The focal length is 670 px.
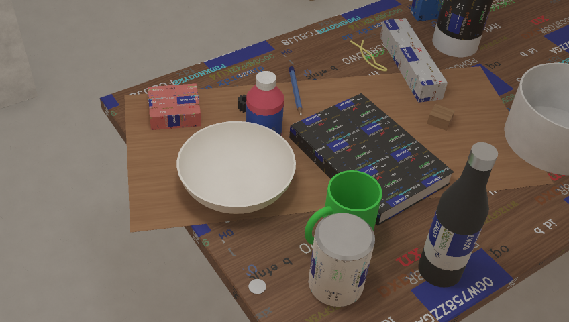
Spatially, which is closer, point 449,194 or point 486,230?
point 449,194

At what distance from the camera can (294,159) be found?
98.0cm

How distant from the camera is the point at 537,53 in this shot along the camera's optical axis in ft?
4.240

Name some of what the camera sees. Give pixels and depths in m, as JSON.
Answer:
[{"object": "bottle", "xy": [458, 220], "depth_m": 0.808}, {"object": "can", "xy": [340, 259], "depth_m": 0.799}, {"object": "bowl", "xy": [236, 166], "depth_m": 1.034}]

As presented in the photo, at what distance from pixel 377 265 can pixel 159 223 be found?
31.3 centimetres

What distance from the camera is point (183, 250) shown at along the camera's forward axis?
6.274ft

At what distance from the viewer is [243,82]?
1185mm

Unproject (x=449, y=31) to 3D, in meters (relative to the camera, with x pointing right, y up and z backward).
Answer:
(0.305, 0.239, -1.241)

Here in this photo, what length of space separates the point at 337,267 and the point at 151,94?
1.540ft

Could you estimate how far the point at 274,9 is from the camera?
2.789m

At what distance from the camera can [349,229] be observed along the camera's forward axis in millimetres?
826

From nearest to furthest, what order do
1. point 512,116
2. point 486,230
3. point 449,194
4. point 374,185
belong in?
point 449,194
point 374,185
point 486,230
point 512,116

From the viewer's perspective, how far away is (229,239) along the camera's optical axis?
942mm

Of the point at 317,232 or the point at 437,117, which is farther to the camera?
the point at 437,117

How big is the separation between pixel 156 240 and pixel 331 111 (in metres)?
0.993

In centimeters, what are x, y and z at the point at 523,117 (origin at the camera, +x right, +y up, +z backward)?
(37.5, 6.9, -105.4)

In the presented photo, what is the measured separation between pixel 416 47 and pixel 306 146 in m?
0.317

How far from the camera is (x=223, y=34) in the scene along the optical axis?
2646mm
